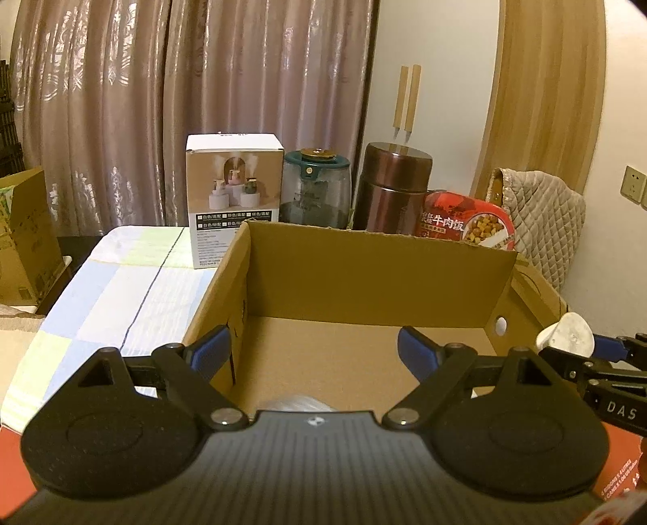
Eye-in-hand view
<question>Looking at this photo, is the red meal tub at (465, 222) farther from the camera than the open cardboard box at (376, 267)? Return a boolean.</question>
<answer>True</answer>
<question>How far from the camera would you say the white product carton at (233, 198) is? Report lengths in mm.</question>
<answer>395 mm.</answer>
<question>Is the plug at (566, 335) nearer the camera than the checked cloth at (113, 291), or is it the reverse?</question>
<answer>The plug.</answer>
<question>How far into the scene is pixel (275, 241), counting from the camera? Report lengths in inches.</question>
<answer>12.2 in.</answer>
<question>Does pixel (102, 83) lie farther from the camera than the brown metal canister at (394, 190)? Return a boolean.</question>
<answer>True</answer>
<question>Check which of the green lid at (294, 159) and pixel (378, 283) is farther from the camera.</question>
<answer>The green lid at (294, 159).</answer>
